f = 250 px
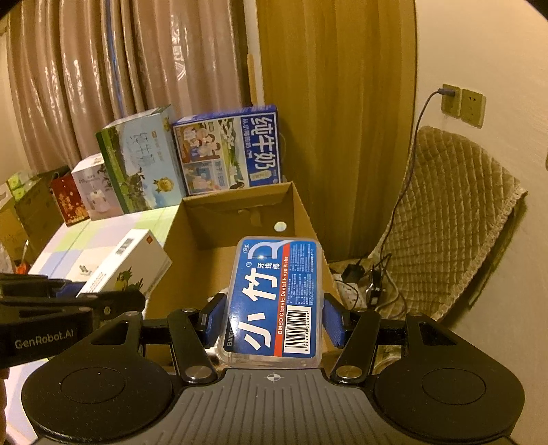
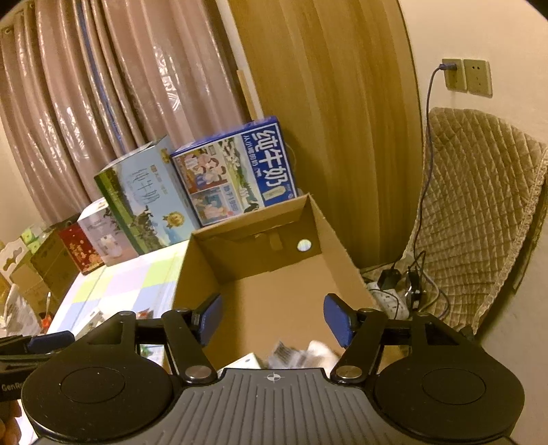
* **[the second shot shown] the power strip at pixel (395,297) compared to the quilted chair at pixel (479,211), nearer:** quilted chair
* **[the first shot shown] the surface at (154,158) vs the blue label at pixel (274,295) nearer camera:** blue label at pixel (274,295)
